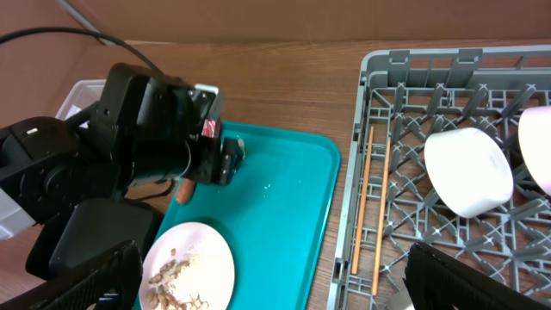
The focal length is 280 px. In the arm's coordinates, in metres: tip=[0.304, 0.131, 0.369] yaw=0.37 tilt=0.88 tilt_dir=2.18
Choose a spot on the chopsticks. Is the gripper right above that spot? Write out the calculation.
Chopsticks: pixel (362, 198)
Going straight down, the gripper lands at: (338, 272)
Gap right in the picture ~ 0.042 m
Gap up in the picture ~ 0.107 m
Picture right, in the arm's axes = (cos(yaw), sin(yaw)) = (cos(0.37), sin(0.37)) = (0.932, 0.362)
Picture up, in the arm's axes = (-sin(yaw), cos(yaw)) = (-0.362, 0.932)
Move = gap right * picture right + gap up * picture up = 0.042 * (0.932, 0.362) + 0.107 * (-0.362, 0.932) = (0.000, 0.115) m
New position = tip + move = (0.304, 0.131) + (0.000, 0.115) = (0.304, 0.246) m
Length of the move = sqrt(0.000**2 + 0.115**2) = 0.115 m
Lined up (within 0.02 m)? 0.115 >= 0.02, so no
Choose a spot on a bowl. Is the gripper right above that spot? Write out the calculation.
Bowl: pixel (470, 172)
Going straight down, the gripper lands at: (338, 272)
Gap right in the picture ~ 0.162 m
Gap up in the picture ~ 0.106 m
Picture right, in the arm's axes = (cos(yaw), sin(yaw)) = (cos(0.37), sin(0.37)) = (0.932, 0.362)
Picture up, in the arm's axes = (-sin(yaw), cos(yaw)) = (-0.362, 0.932)
Move = gap right * picture right + gap up * picture up = 0.162 * (0.932, 0.362) + 0.106 * (-0.362, 0.932) = (0.113, 0.157) m
New position = tip + move = (0.304, 0.131) + (0.113, 0.157) = (0.417, 0.288) m
Length of the move = sqrt(0.113**2 + 0.157**2) = 0.193 m
Lined up (within 0.02 m)? 0.193 >= 0.02, so no
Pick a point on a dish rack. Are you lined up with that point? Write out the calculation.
Dish rack: pixel (431, 58)
Going straight down, the gripper lands at: (338, 272)
Gap right in the picture ~ 0.166 m
Gap up in the picture ~ 0.299 m
Picture right, in the arm's axes = (cos(yaw), sin(yaw)) = (cos(0.37), sin(0.37)) = (0.932, 0.362)
Picture up, in the arm's axes = (-sin(yaw), cos(yaw)) = (-0.362, 0.932)
Move = gap right * picture right + gap up * picture up = 0.166 * (0.932, 0.362) + 0.299 * (-0.362, 0.932) = (0.046, 0.339) m
New position = tip + move = (0.304, 0.131) + (0.046, 0.339) = (0.350, 0.470) m
Length of the move = sqrt(0.046**2 + 0.339**2) = 0.342 m
Lined up (within 0.02 m)? 0.342 >= 0.02, so no
